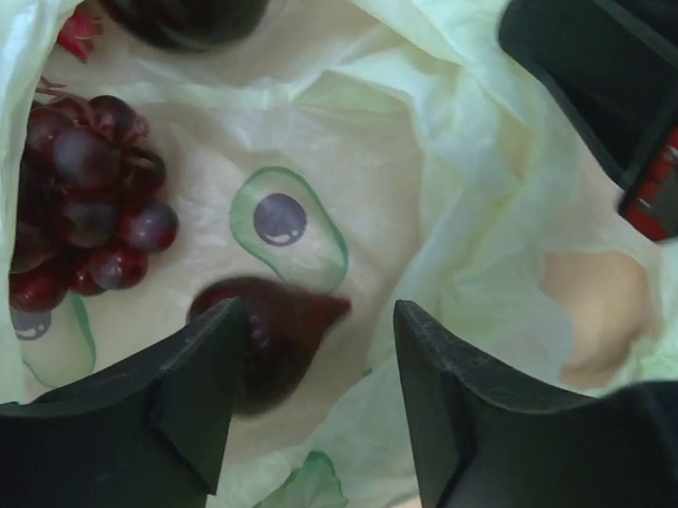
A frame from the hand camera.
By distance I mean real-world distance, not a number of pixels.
The distance of pixel (443, 39) from pixel (553, 161) is about 2.6 inches.
From pixel (395, 316) to pixel (368, 39) it is 4.3 inches.
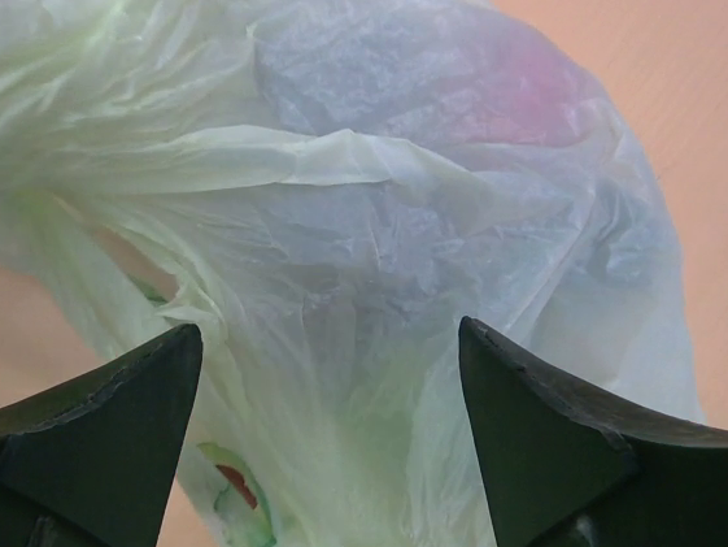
The distance of pixel (26, 224) from pixel (613, 506) is about 9.1 inches.
From pixel (181, 538) to pixel (166, 264) it is 5.7 inches.
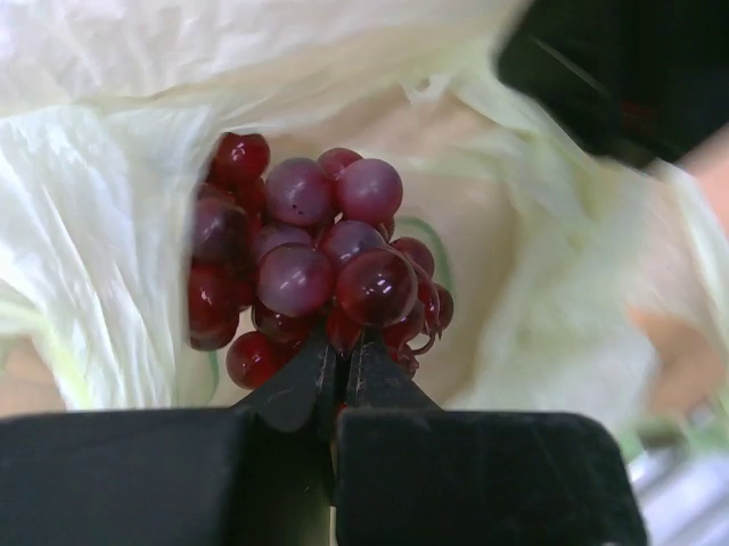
The distance of pixel (657, 289) from pixel (261, 60) is about 8.8 inches.
From pixel (482, 327) to pixel (591, 154) it is 4.1 inches.
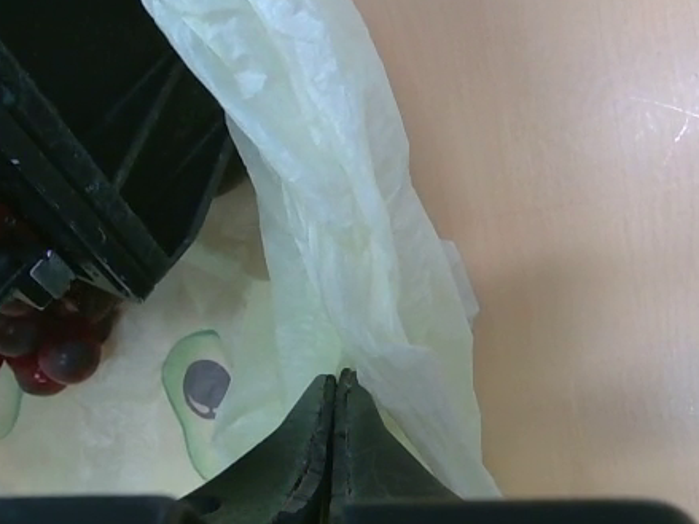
The distance of pixel (303, 88) from pixel (397, 391) is about 2.8 inches.
From pixel (88, 477) to pixel (292, 74) it is 8.2 inches.
